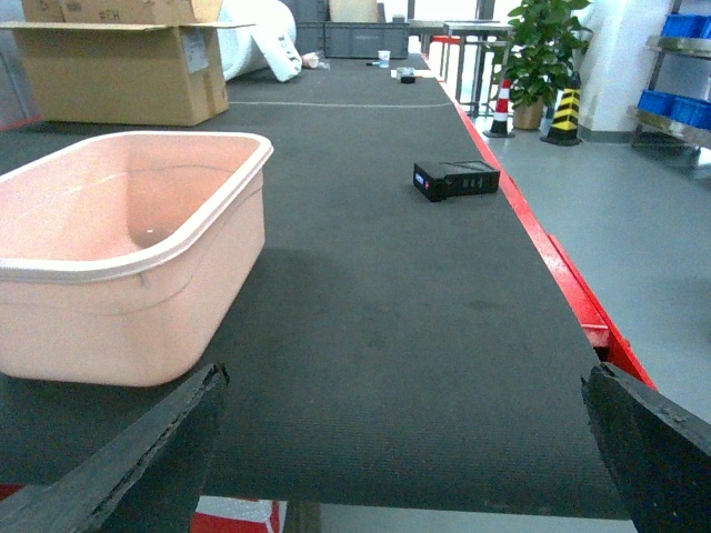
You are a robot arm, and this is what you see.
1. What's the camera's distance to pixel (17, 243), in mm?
432 millimeters
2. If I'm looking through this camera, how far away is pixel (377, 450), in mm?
352 millimeters
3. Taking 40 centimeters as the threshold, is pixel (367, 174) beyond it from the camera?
yes
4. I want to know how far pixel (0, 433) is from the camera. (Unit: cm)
36.3 centimeters
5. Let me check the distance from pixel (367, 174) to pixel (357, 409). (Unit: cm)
59.5 centimeters
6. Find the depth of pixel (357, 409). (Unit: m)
0.376 meters
